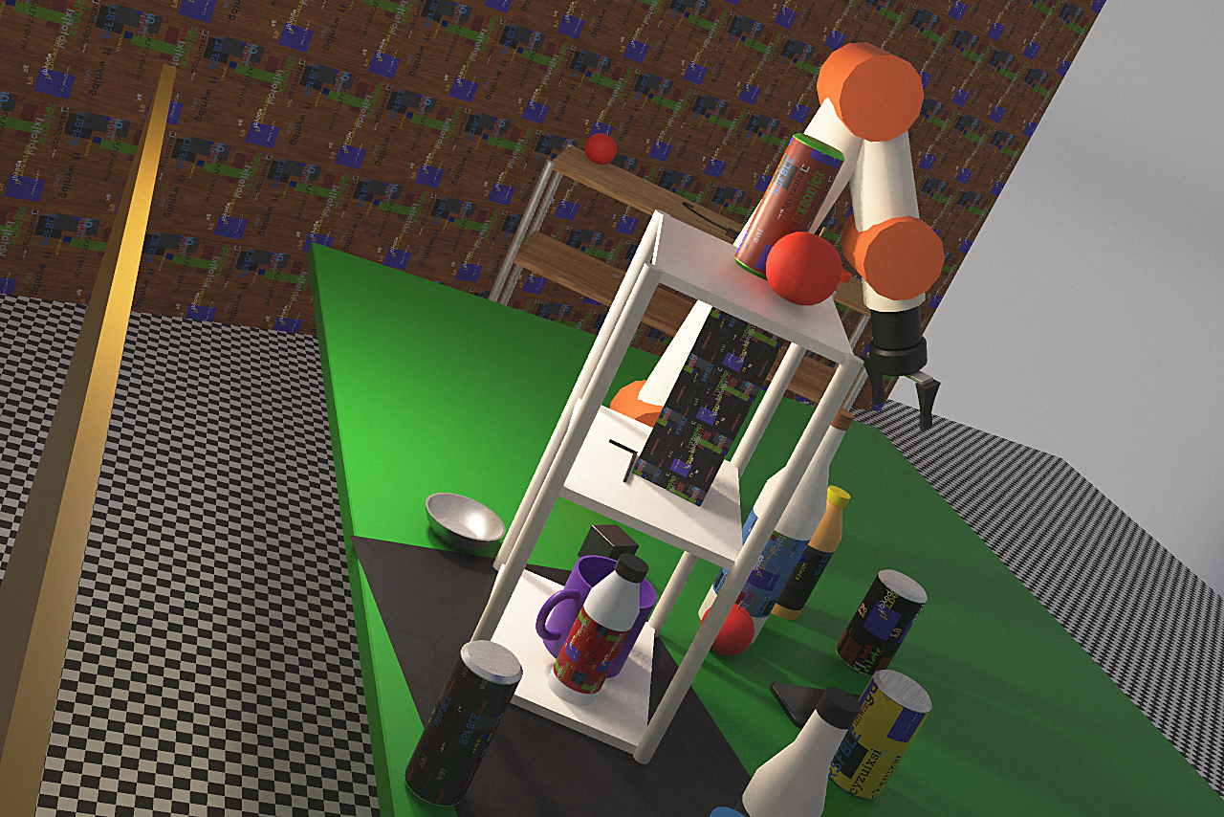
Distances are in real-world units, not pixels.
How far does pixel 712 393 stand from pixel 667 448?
70mm

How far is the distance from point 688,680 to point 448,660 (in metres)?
0.233

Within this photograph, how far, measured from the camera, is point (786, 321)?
1114 mm

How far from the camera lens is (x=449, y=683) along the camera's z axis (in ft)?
3.381

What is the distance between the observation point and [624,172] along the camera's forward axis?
9.574ft

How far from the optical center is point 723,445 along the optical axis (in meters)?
1.228

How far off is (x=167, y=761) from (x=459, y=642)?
1.199 m

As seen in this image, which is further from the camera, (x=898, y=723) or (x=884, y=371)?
(x=884, y=371)

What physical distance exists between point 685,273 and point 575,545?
1.846 feet

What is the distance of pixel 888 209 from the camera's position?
1597mm

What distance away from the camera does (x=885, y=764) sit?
1.327 metres

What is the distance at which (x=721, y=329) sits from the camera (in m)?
1.200

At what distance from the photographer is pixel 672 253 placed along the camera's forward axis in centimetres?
116.5

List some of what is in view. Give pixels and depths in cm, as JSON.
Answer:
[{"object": "can", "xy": [879, 734], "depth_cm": 131.5}, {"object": "hex key", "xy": [632, 458], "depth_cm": 128.0}]

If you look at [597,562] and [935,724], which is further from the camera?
[935,724]

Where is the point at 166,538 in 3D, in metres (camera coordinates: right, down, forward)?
(-0.971, 0.283, 2.849)

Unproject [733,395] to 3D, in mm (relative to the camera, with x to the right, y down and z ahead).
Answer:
(113, -12, 1214)

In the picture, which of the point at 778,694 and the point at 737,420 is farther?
the point at 778,694
